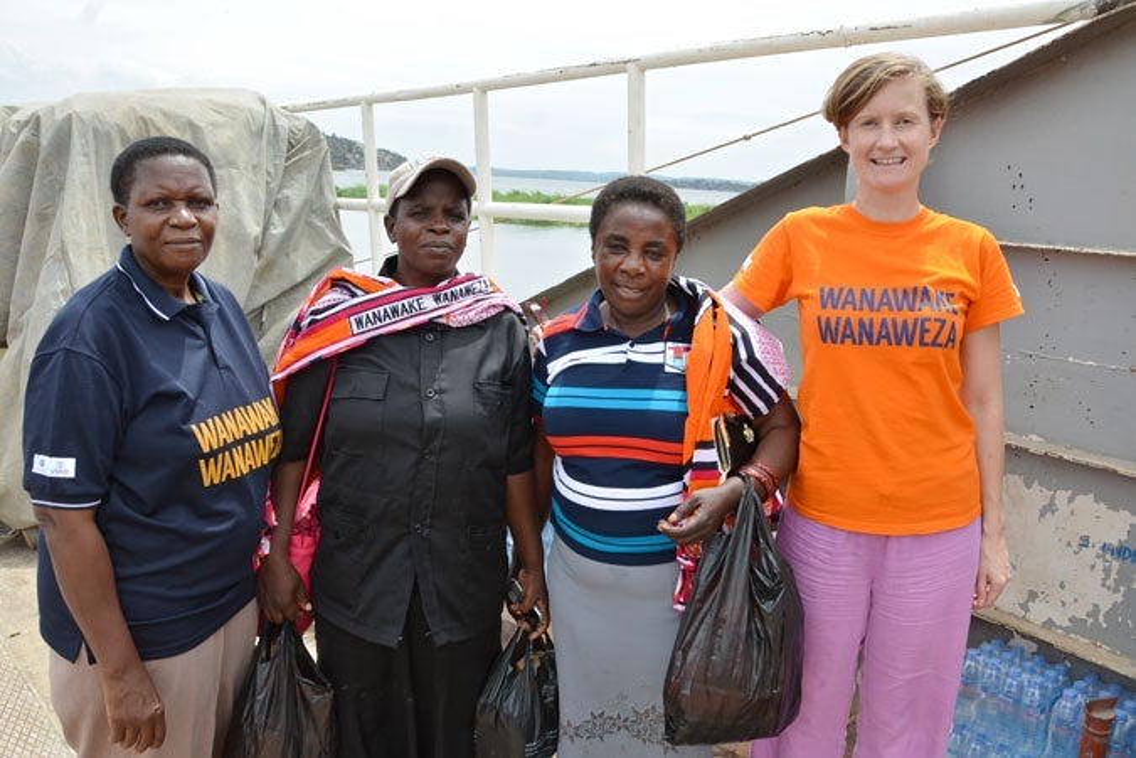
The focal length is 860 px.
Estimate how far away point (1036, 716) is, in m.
2.64
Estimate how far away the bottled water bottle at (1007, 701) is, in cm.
276.0
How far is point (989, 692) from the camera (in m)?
2.80
